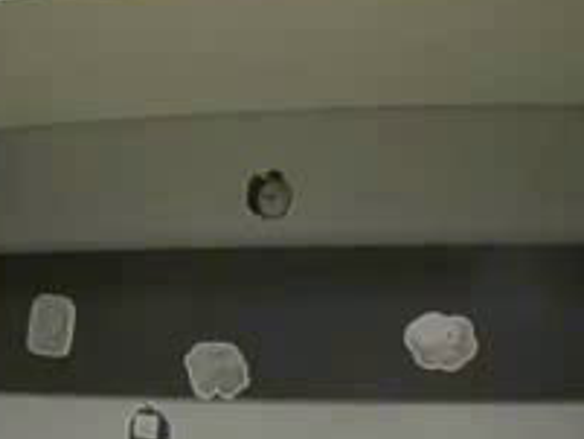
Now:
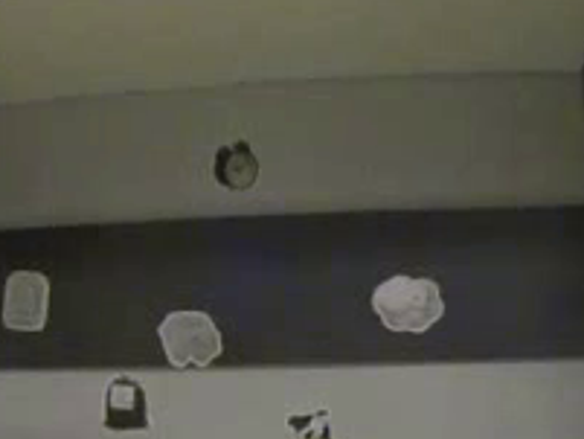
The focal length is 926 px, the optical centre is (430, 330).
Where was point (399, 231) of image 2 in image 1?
[434, 266]
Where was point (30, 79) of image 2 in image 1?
[62, 100]
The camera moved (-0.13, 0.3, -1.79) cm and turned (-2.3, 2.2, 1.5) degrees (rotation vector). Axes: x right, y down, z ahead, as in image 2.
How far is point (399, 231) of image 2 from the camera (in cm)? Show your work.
In image 1: (434, 266)
Lens distortion: too large to triangulate
Estimated depth: about 68.5 cm
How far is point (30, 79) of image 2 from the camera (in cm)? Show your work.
In image 1: (62, 100)
Lens distortion: too large to triangulate
Estimated depth: about 62.3 cm
